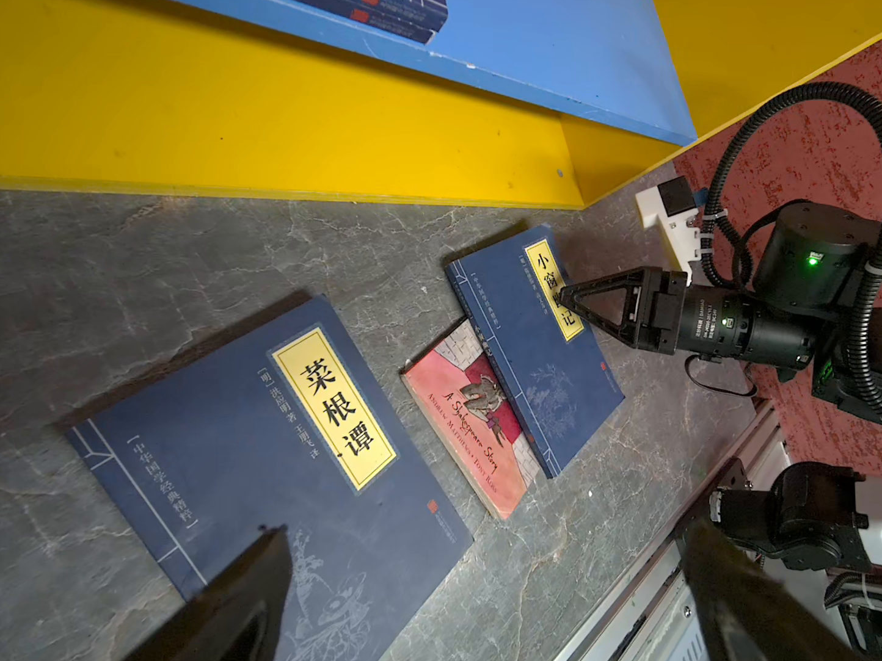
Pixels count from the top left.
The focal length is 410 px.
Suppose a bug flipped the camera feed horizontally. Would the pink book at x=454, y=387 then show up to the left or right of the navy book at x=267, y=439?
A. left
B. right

A. left

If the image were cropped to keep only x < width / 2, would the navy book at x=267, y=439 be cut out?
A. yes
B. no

B. no

